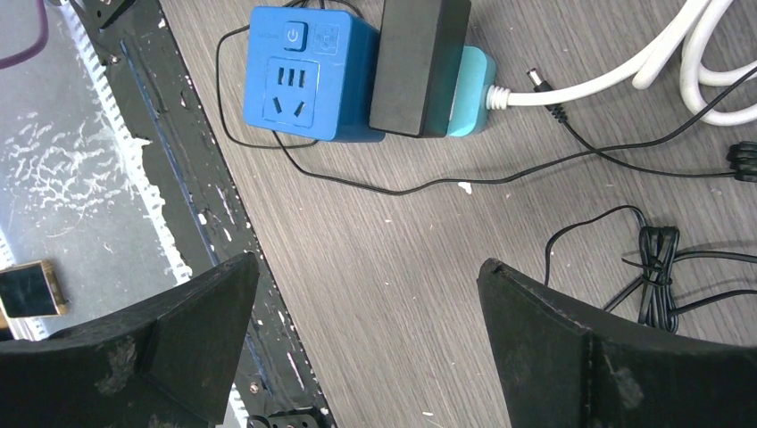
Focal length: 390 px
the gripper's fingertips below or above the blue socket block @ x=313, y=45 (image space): below
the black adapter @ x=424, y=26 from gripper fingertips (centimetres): 11
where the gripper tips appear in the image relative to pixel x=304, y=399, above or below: above
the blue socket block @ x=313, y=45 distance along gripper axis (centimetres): 9
